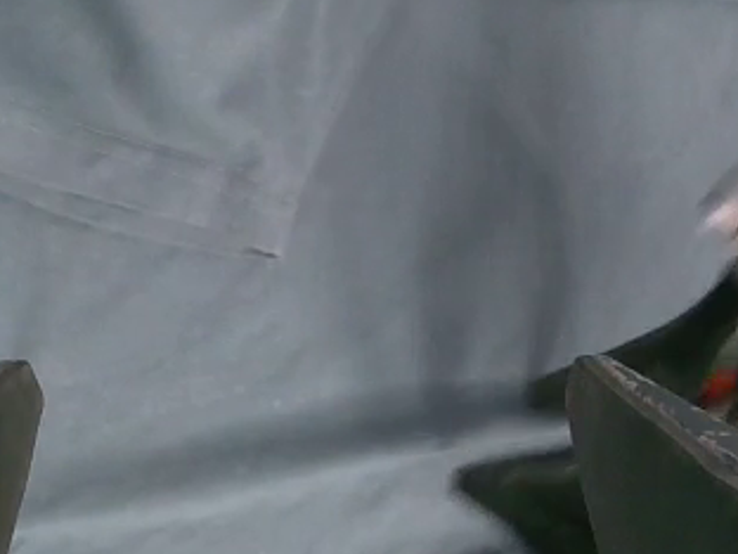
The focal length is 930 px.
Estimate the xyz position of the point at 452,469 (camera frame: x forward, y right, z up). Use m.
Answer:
(0.400, 0.035, -0.082)

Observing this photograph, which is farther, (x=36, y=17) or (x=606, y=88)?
(x=606, y=88)

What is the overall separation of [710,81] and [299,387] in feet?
0.807

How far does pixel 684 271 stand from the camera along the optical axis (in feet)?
1.527

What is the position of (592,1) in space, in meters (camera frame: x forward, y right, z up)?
(0.377, 0.089, 0.111)

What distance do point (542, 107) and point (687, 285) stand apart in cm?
14.8

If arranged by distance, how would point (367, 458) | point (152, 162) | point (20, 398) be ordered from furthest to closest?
point (367, 458), point (152, 162), point (20, 398)

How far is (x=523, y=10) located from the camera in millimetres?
356

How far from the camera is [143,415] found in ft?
0.995

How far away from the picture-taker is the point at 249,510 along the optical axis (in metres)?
0.340

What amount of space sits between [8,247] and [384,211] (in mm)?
137

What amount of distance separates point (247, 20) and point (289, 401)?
0.450 ft

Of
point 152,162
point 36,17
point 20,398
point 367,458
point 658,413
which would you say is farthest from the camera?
point 367,458

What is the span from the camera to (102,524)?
0.304m

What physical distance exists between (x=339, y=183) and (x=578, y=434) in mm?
191

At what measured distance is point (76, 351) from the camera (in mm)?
282

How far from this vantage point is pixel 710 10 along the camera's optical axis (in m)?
0.424

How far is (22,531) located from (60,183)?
0.111 meters

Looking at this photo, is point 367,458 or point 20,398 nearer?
point 20,398

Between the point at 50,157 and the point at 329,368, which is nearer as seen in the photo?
the point at 50,157

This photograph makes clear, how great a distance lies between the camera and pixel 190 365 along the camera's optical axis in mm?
310

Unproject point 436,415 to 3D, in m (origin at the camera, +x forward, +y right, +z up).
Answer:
(0.388, 0.027, -0.057)

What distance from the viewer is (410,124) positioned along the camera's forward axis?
338mm
